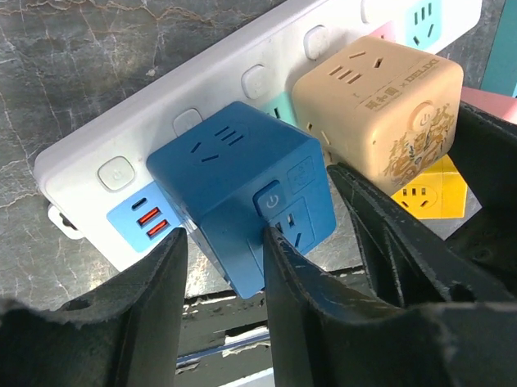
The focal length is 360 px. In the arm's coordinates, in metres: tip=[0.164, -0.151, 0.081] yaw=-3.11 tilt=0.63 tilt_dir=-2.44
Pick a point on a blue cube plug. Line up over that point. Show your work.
Blue cube plug: at (238, 172)
Where the gripper would land: (223, 235)
Error right in the picture ≈ 0.006 m
Error up in the picture ≈ 0.028 m
Picture right, in the arm's axes = (cos(yaw), sin(yaw)) = (cos(-3.11), sin(-3.11)) = (-1.000, -0.032)
Picture up, in the arm's axes = (-sin(yaw), cos(yaw)) = (0.032, -1.000)
Move = error right · picture right + error up · picture up = 0.006 · (-1.000, -0.032) + 0.028 · (0.032, -1.000) = (-0.005, -0.028) m
New position = tip + move = (0.164, -0.151) + (-0.005, -0.028) = (0.159, -0.179) m
Distance to move = √((-0.005)² + (-0.028)²) = 0.028 m
Lined up already (within 0.02 m)? 0.028 ≥ 0.02, so no
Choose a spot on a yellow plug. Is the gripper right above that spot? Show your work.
Yellow plug: at (377, 98)
Where the gripper would land: (223, 235)
Error right in the picture ≈ 0.072 m
Error up in the picture ≈ 0.050 m
Picture right, in the arm's axes = (cos(yaw), sin(yaw)) = (cos(-3.11), sin(-3.11)) = (-1.000, -0.032)
Picture up, in the arm's axes = (-sin(yaw), cos(yaw)) = (0.032, -1.000)
Move = error right · picture right + error up · picture up = 0.072 · (-1.000, -0.032) + 0.050 · (0.032, -1.000) = (-0.070, -0.052) m
New position = tip + move = (0.164, -0.151) + (-0.070, -0.052) = (0.094, -0.203) m
Distance to move = √((-0.070)² + (-0.052)²) = 0.087 m
Lined up (within 0.02 m)? 0.087 ≥ 0.02, so no
